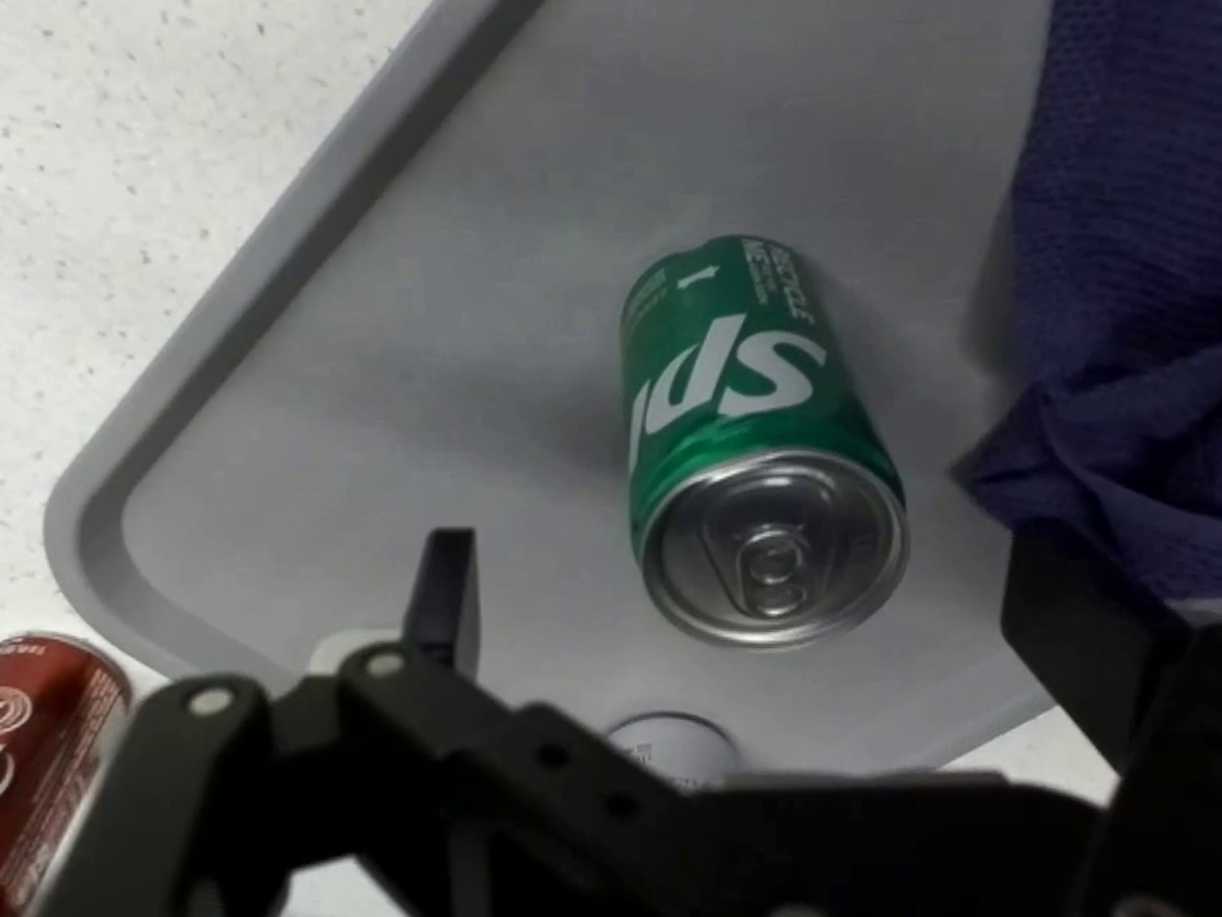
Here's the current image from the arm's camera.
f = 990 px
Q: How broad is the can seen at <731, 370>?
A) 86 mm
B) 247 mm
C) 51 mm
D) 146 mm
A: C) 51 mm
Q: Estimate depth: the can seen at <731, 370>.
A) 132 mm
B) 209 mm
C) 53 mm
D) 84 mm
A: B) 209 mm
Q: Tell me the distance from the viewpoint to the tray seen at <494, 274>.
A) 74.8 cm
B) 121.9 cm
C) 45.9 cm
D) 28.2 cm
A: D) 28.2 cm
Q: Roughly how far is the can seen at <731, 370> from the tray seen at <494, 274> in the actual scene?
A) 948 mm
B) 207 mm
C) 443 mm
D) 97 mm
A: D) 97 mm
